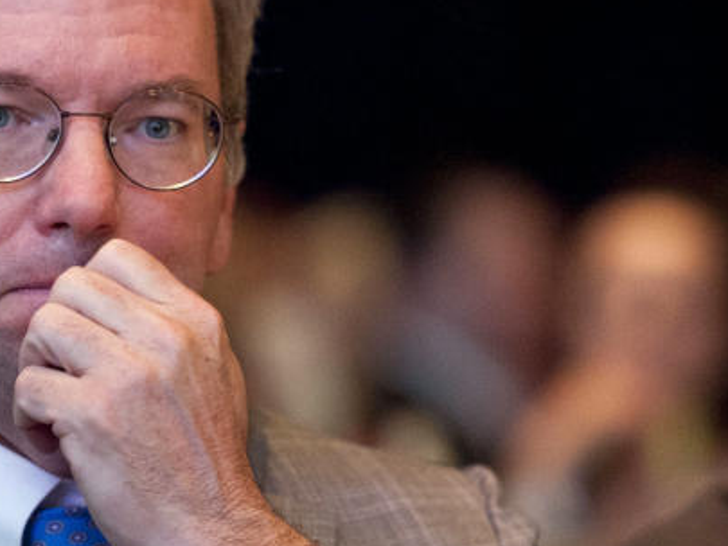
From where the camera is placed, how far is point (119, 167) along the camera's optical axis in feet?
10.9

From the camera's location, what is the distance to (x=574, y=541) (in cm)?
901

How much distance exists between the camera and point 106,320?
3100 millimetres

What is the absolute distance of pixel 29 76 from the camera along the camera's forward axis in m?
3.27

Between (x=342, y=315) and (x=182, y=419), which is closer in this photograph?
(x=182, y=419)

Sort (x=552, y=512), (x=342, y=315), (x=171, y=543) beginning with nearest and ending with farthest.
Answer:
1. (x=171, y=543)
2. (x=552, y=512)
3. (x=342, y=315)

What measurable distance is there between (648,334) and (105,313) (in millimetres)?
7858

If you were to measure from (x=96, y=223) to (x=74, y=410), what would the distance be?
293mm

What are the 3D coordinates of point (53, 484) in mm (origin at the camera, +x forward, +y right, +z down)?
(3367, -261, 177)

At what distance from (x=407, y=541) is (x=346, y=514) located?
0.21 ft

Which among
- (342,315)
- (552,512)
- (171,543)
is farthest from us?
(342,315)

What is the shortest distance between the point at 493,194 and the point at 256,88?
1399 millimetres

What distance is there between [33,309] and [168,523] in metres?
0.33

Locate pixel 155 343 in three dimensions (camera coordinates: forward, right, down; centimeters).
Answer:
(309, -16, 5)

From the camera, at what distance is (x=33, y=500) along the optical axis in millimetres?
3347

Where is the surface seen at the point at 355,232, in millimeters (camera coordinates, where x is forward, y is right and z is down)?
(12603, -28, -127)

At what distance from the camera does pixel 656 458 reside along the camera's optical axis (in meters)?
10.4

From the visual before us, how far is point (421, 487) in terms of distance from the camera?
3732 mm

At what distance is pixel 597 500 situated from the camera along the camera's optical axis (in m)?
9.64

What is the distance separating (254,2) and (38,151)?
0.57m

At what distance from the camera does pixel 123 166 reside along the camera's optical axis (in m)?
3.35

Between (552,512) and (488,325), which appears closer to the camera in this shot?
(552,512)

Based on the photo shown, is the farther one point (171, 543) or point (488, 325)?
point (488, 325)
